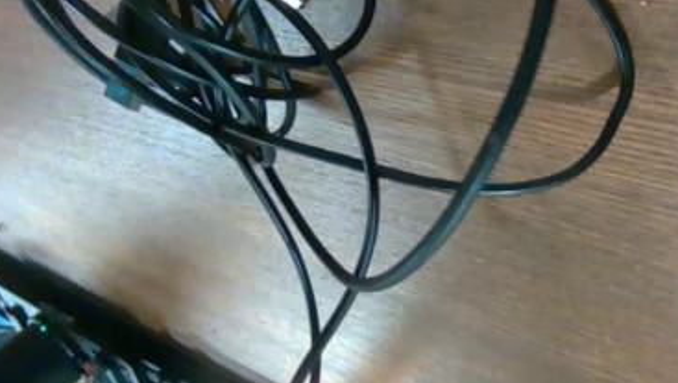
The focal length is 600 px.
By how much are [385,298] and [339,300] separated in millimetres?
31

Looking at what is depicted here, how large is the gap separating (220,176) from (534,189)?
16.2 centimetres

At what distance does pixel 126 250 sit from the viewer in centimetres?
40.9

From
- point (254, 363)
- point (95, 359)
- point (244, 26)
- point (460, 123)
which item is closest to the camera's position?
point (460, 123)

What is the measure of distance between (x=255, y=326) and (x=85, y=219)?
15.1 cm

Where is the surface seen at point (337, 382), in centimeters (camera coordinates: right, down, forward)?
(-0.1, 10.8, 33.6)

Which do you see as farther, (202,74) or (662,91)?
(202,74)

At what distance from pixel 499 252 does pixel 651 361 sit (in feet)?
0.208

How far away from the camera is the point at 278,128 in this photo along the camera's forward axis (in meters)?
0.247

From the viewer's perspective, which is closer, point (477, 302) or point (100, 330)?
point (477, 302)

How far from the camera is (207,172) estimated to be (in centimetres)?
30.0

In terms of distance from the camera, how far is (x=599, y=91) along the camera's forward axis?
6.41 inches

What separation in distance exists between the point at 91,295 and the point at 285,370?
0.716ft

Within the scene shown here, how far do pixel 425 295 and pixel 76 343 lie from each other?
35.2 centimetres

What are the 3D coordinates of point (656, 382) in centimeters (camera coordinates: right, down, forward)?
(11.2, 6.7, 20.2)

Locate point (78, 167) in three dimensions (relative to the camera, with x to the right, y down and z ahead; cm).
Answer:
(-16.3, -1.5, 38.4)

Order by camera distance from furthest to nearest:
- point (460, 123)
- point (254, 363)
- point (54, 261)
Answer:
point (54, 261)
point (254, 363)
point (460, 123)

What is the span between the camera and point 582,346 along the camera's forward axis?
21.4 cm

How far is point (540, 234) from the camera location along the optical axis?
0.199 m

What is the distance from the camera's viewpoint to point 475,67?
182 mm

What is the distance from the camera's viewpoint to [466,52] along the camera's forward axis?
181 millimetres

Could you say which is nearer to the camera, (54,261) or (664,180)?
(664,180)

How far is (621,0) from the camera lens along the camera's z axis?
0.485ft
